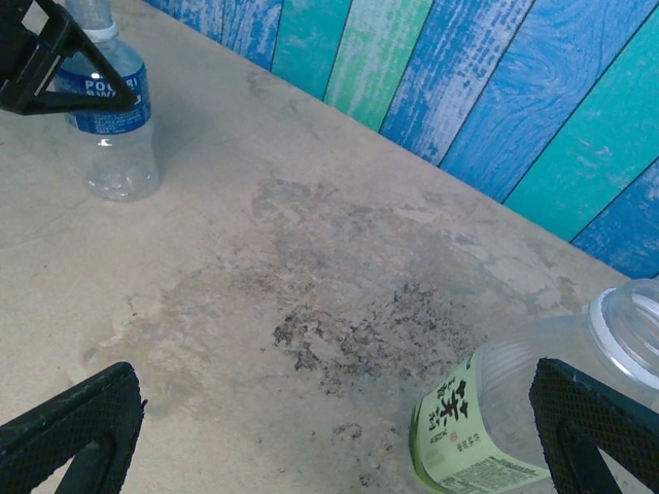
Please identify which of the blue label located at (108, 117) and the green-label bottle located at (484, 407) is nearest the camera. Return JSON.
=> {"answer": "green-label bottle"}
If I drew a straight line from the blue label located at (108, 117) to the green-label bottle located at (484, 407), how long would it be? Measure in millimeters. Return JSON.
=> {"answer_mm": 314}
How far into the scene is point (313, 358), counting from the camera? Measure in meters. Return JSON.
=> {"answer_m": 0.313}
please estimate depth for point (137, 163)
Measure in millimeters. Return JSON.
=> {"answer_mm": 353}
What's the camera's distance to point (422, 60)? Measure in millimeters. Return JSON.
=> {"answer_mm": 479}
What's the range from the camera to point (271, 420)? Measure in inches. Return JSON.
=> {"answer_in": 10.9}
